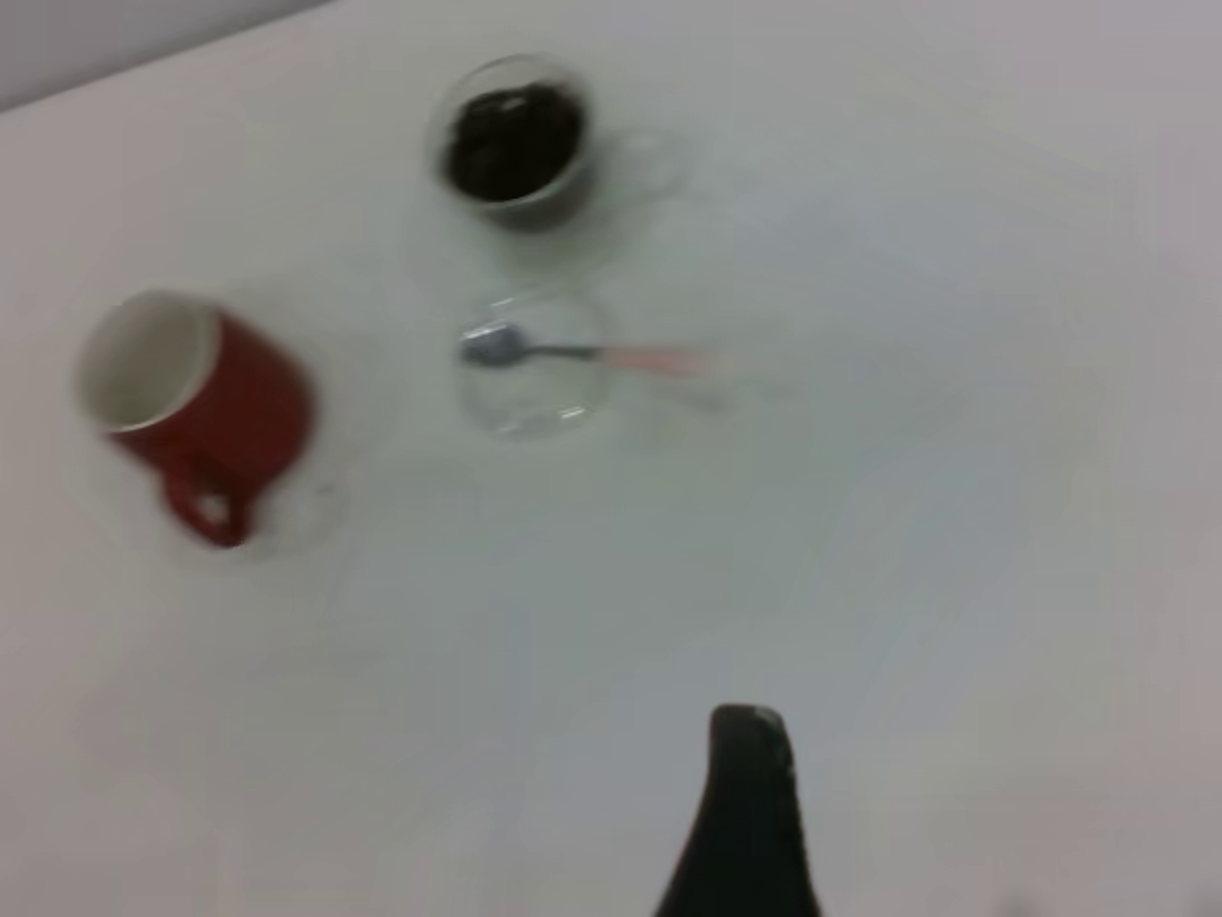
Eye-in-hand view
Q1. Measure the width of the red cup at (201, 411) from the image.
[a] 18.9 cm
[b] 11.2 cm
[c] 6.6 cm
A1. b

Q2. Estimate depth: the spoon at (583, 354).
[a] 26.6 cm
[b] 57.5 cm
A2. b

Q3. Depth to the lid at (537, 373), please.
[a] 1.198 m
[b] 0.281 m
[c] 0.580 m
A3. c

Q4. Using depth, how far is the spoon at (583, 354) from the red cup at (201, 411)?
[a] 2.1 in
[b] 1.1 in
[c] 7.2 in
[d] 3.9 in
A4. c

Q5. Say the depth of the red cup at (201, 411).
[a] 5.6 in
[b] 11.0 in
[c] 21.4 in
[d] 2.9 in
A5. c

